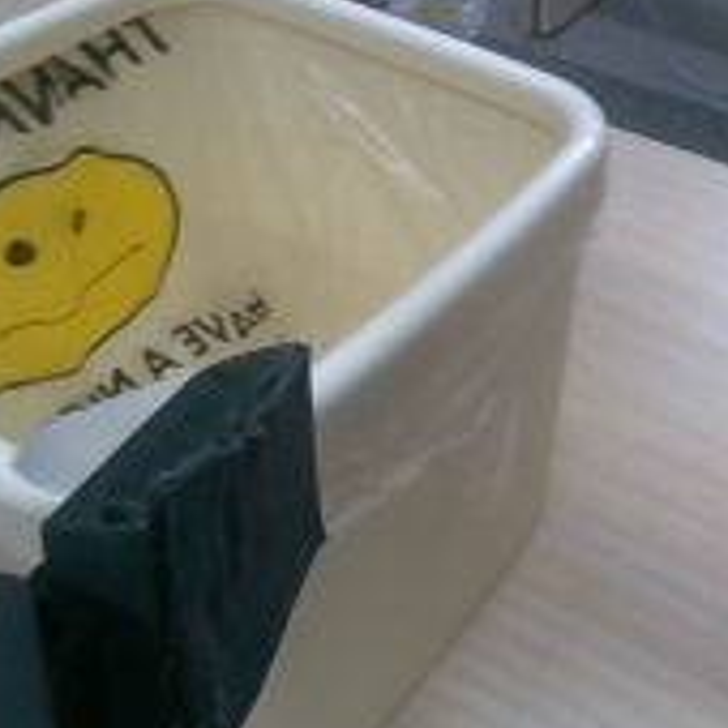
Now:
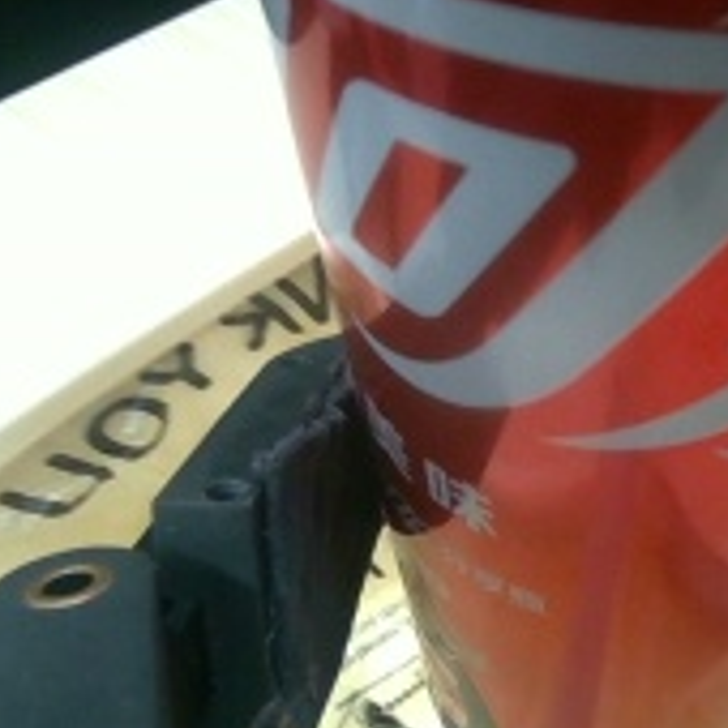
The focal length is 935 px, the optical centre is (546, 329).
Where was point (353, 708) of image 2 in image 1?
hidden
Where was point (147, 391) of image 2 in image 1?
out of view
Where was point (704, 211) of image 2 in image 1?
out of view
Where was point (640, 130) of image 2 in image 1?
out of view
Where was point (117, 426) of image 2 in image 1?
out of view
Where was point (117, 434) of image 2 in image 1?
out of view
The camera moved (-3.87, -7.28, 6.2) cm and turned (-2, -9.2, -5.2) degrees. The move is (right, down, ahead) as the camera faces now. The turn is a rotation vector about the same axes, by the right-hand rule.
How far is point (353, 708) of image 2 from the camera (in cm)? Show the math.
Same point in image 1: hidden, so can't triangulate
Depth ≈ 26.5 cm
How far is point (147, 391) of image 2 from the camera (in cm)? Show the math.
Same point in image 1: out of view, so can't triangulate
Depth ≈ 17.9 cm
